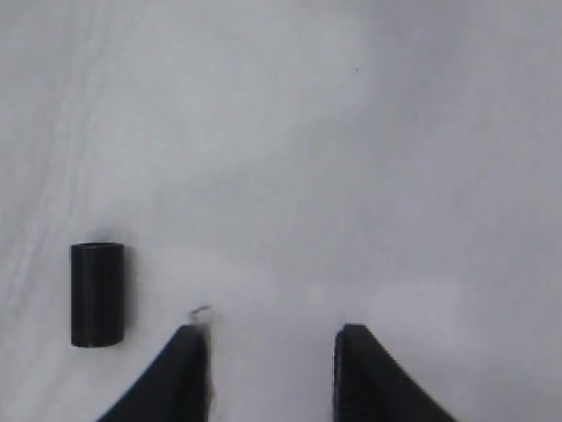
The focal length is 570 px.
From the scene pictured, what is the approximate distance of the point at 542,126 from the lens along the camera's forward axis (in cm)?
23.7

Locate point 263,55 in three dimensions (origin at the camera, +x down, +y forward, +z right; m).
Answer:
(-0.058, 0.211, -0.007)

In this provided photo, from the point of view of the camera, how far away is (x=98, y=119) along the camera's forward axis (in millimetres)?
200

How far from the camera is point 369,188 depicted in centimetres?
22.3

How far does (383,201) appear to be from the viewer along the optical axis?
22.4 cm

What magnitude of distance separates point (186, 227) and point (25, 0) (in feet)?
0.313

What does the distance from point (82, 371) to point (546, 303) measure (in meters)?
0.187

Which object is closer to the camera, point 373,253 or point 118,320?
point 118,320

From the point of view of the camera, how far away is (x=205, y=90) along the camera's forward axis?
207mm

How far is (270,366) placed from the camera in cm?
21.8

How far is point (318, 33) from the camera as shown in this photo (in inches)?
8.45

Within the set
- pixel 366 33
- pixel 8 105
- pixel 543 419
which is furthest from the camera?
pixel 543 419

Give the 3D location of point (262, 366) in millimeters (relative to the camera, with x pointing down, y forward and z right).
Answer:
(59, 218, -7)

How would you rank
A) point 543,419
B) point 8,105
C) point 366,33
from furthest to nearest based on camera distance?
1. point 543,419
2. point 366,33
3. point 8,105

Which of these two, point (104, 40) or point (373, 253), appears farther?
point (373, 253)

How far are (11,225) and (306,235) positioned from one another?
4.15 inches

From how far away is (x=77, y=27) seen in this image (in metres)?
0.196

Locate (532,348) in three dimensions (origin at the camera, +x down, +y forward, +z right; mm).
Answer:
(58, 242, 105)

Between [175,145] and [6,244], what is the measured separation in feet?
0.220

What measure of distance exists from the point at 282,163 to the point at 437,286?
81 mm

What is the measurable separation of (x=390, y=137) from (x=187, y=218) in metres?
0.085

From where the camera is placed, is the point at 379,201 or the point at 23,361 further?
the point at 379,201

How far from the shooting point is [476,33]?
22.9 centimetres
